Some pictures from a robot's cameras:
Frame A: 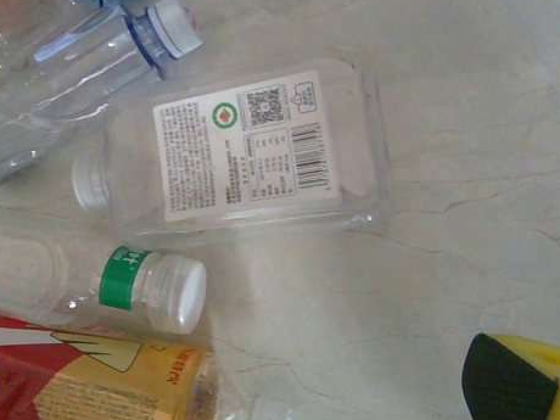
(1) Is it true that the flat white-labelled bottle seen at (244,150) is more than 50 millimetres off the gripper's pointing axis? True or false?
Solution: False
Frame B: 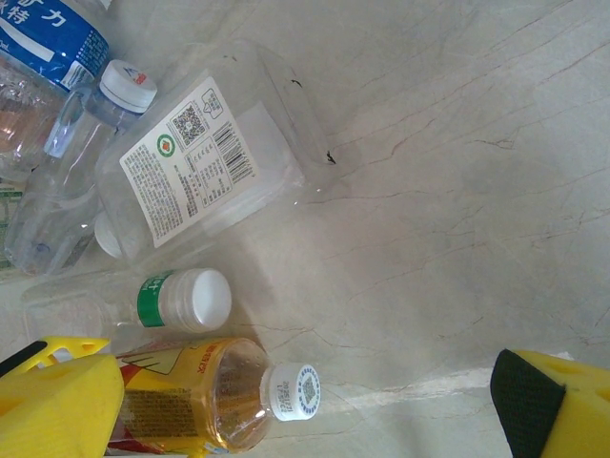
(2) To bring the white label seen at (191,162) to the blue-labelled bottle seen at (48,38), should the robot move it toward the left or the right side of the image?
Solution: left
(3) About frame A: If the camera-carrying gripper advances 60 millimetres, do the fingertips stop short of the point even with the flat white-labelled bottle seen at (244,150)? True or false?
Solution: True
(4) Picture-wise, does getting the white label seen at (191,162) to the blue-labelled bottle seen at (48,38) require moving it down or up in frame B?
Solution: up
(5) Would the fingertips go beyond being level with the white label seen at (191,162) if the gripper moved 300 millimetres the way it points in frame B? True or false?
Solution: True
